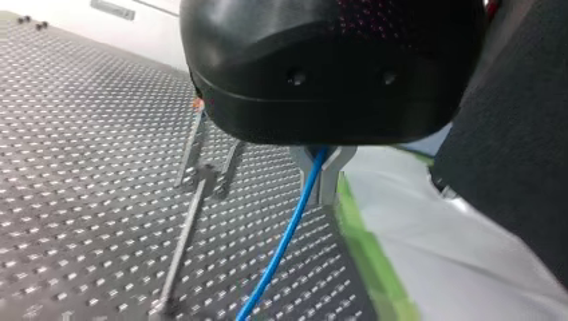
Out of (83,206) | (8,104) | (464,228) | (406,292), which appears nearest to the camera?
(83,206)

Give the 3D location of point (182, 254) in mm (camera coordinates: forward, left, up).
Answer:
(280, 73, -56)

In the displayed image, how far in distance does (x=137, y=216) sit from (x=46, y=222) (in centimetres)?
7.6

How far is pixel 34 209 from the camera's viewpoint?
0.34 meters

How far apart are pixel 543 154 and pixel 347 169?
34.9 centimetres

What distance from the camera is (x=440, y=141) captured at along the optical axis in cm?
108.1

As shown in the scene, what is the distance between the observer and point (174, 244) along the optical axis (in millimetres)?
365

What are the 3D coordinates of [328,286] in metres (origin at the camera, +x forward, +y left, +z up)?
(0.394, -0.039, -0.110)

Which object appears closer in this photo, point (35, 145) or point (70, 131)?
point (35, 145)

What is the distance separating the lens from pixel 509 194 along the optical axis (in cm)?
76.7

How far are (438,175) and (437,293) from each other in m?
0.51

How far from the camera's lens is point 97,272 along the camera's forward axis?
0.31 metres

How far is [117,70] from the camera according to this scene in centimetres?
70.4

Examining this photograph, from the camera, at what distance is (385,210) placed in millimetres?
614

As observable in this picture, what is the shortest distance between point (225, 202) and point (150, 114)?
223mm

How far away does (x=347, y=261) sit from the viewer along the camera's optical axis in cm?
44.5

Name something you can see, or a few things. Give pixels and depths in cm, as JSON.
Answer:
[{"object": "orange-tipped clip", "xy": [196, 127], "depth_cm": 23.6}, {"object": "bare rod", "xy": [180, 250], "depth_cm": 27.8}]

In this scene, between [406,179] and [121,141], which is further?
[406,179]
